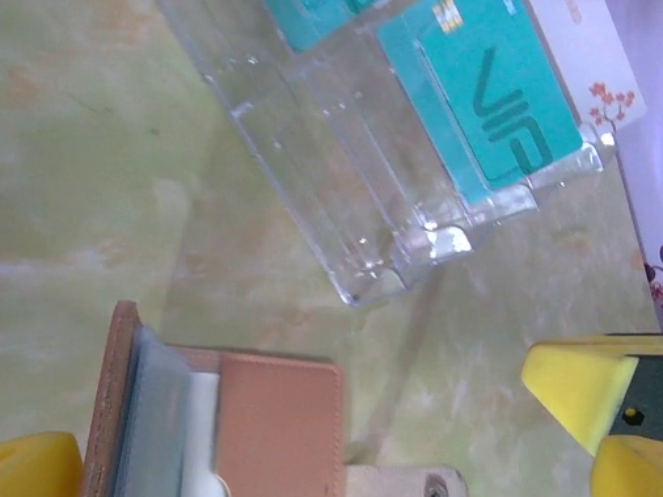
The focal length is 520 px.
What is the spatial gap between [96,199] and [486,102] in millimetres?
157

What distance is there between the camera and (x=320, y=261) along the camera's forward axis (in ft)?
0.753

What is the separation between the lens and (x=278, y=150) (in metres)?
0.226

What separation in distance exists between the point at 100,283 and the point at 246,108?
97 mm

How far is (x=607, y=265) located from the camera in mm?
469

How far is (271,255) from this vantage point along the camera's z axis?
8.36 inches

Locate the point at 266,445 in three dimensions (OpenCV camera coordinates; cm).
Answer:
(-2.4, 7.3, 18.9)

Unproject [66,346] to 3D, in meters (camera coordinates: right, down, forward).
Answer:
(-0.080, 0.030, 0.153)

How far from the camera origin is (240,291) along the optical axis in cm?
19.8

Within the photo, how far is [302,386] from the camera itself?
0.206 metres

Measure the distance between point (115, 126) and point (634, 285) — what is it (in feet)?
1.671

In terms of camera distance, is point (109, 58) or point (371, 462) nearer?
point (109, 58)

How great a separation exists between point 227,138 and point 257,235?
1.62 inches

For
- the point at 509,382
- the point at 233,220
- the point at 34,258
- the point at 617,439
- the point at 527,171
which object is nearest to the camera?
the point at 617,439

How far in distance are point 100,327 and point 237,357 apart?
0.051 meters

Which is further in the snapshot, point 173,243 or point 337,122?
point 337,122

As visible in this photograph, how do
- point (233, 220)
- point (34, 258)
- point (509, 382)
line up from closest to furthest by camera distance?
point (34, 258) → point (233, 220) → point (509, 382)

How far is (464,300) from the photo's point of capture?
0.982 feet

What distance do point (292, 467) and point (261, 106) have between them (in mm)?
149

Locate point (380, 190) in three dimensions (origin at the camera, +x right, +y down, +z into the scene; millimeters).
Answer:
(22, -26, 232)

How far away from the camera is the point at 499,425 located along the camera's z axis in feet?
0.976

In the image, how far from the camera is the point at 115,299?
166 millimetres

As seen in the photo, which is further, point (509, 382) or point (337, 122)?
point (509, 382)
